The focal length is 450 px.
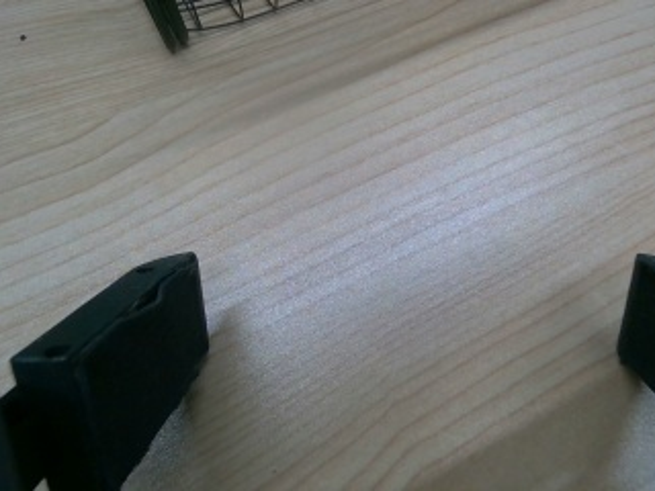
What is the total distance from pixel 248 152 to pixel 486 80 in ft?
0.246

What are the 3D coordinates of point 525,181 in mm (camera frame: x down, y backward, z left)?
(-17, -115, -53)

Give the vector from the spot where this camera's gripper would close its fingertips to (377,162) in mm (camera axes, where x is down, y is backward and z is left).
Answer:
(-30, -9, 6)

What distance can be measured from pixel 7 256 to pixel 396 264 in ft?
0.318

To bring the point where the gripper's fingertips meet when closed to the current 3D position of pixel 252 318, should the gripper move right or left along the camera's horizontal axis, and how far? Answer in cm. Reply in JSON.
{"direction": "left", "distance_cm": 3.7}

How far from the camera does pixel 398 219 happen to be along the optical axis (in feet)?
0.371

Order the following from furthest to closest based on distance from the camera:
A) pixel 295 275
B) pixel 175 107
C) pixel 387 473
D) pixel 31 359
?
pixel 175 107, pixel 295 275, pixel 387 473, pixel 31 359

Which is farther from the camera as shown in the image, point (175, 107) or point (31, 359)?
point (175, 107)

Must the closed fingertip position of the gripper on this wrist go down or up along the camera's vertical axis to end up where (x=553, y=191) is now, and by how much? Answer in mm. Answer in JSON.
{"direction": "up", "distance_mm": 22}

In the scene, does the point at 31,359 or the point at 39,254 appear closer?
the point at 31,359

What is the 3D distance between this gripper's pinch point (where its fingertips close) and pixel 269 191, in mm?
42

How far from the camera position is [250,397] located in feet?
0.317

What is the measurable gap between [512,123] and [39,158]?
0.134 metres

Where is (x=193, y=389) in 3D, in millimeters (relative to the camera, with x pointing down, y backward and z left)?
(31, -99, 29)

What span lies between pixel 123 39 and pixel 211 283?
96 mm

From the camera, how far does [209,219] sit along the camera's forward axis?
0.118 meters

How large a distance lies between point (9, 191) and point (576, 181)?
0.153m

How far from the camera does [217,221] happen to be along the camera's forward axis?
0.117 metres

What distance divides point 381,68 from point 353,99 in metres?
0.016

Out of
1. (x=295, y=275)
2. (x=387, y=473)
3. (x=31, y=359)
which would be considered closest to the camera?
(x=31, y=359)

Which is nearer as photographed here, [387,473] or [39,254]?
[387,473]

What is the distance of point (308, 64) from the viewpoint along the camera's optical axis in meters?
0.140

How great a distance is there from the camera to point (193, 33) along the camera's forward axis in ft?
0.494

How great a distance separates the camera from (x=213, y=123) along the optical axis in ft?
0.434

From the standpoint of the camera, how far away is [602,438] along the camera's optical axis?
8.6cm

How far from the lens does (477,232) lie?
110 millimetres

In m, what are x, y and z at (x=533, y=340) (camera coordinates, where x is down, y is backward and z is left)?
(0.022, -0.097, -0.047)
